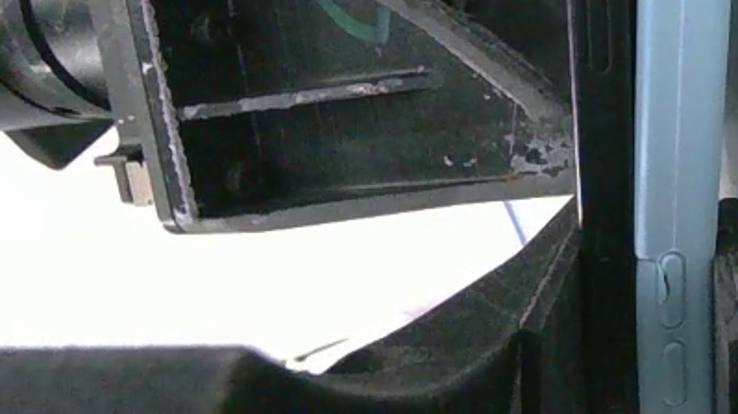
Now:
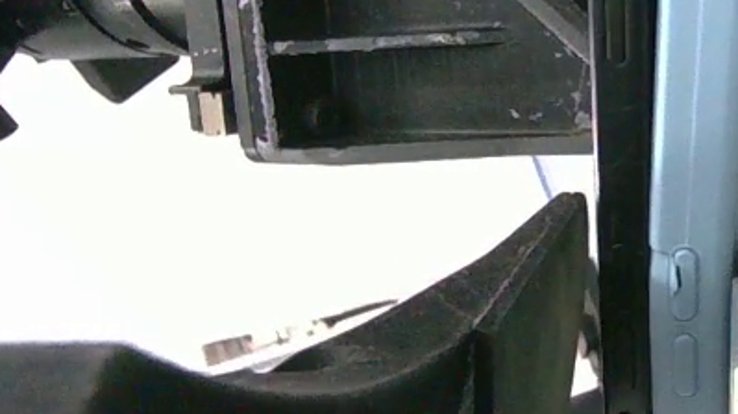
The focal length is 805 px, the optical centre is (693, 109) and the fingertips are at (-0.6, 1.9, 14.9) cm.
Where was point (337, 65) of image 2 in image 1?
[258, 124]
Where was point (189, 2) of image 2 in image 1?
[108, 66]
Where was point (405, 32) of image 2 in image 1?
[325, 85]
